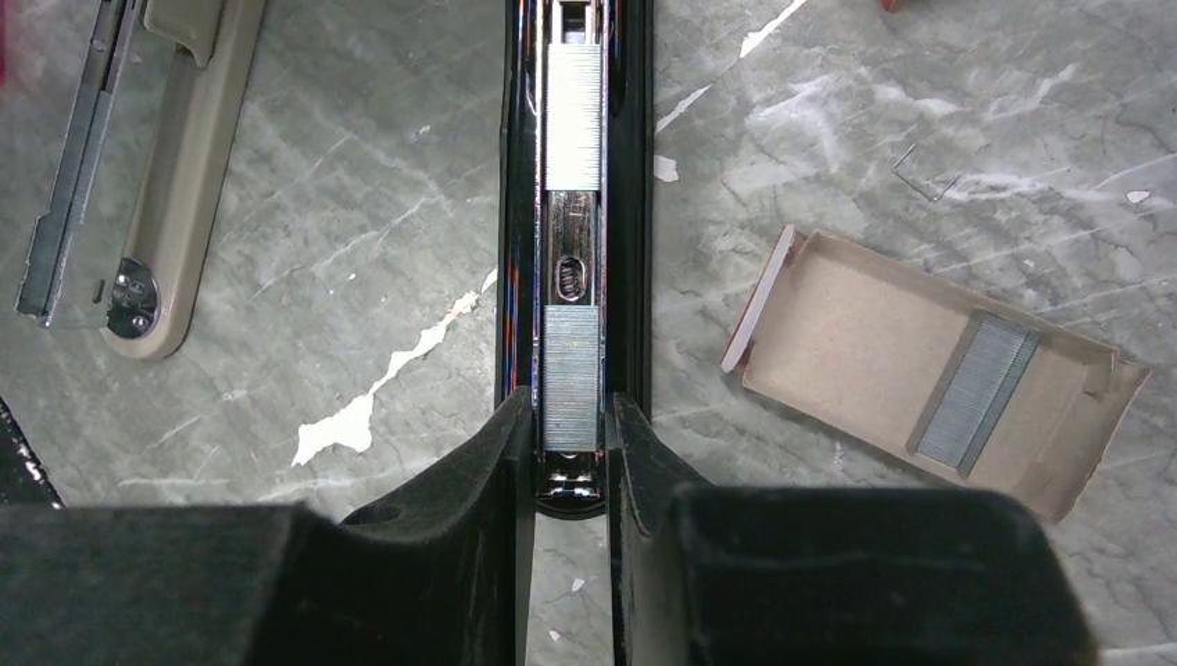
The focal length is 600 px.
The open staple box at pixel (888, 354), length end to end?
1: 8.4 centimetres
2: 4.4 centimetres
1: 8.4 centimetres
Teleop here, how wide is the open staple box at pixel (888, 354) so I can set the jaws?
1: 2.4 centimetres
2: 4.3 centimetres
2: 4.3 centimetres
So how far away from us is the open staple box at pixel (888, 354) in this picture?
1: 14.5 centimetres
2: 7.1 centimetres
1: 14.5 centimetres
